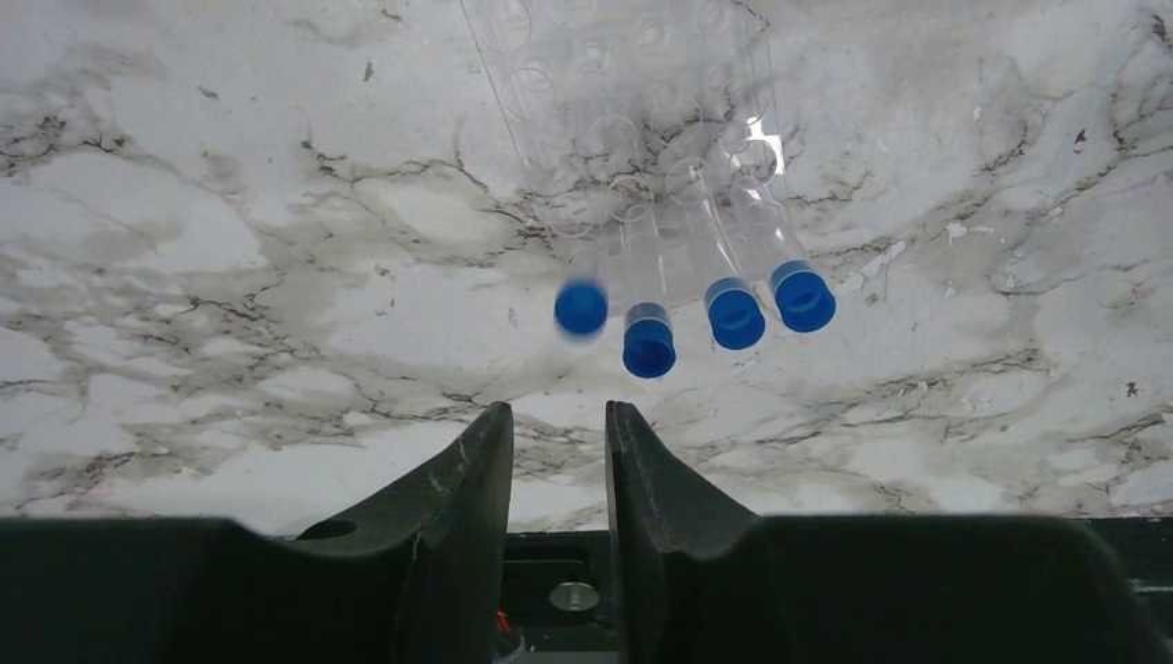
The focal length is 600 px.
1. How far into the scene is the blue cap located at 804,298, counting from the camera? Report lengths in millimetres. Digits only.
145
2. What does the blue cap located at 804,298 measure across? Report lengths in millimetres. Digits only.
12
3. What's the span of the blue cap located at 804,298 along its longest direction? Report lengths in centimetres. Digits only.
1.8
